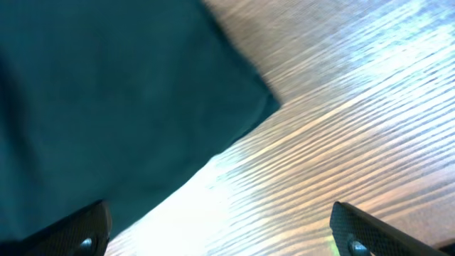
Operator: Which direction and how far sideways to align the fingertips with the garment near 133,92? Answer in a sentence.
Robot: The side-to-side move that centers the gripper on the garment near 133,92 is 6 cm to the left.
Operator: Determine the axial distance between the fingertips and the garment near 133,92. Answer in a sentence.
Robot: In the pointing direction, the distance still to close between the jaws and the garment near 133,92 is 7 cm.
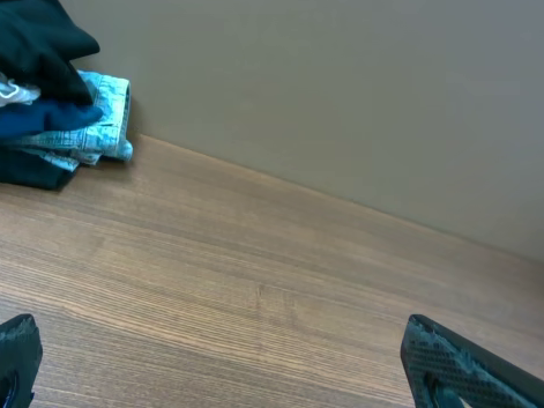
Operator: Which direction and how far sideways to align the fingertips with the garment near 9,32? Answer in a sentence.
Robot: The side-to-side move that centers the gripper on the garment near 9,32 is 20 cm to the left.
Operator: Determine the axial distance between the fingertips and the garment near 9,32. Answer in a sentence.
Robot: In the pointing direction, the distance still to close between the jaws and the garment near 9,32 is 31 cm.
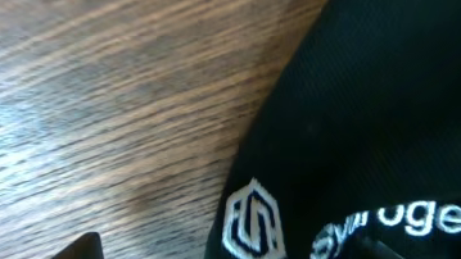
Operator: Which direction and how far sideways to align the fingertips with the garment near 446,145? Answer in a sentence.
Robot: The side-to-side move that centers the gripper on the garment near 446,145 is 5 cm to the right.
Operator: Determine the axial distance between the fingertips and the garment near 446,145. Answer in a sentence.
Robot: In the pointing direction, the distance still to close between the jaws and the garment near 446,145 is 1 cm.
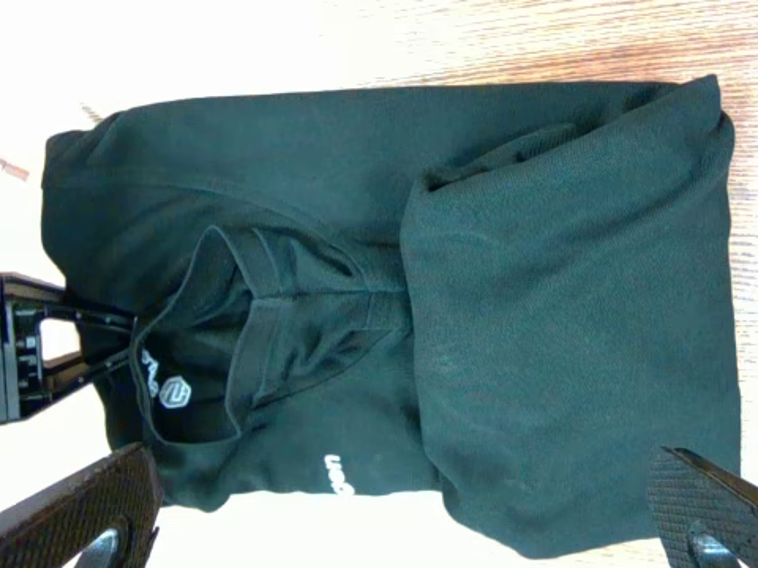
Operator: Which direction and how far sideways to align the fingertips with the small white logo near 345,489? Answer in a sentence.
Robot: The side-to-side move that centers the gripper on the small white logo near 345,489 is 4 cm to the left.
Operator: Determine the axial distance between the fingertips and the garment near 442,212. Answer in a sentence.
Robot: In the pointing direction, the distance still to close between the jaws and the garment near 442,212 is 12 cm.
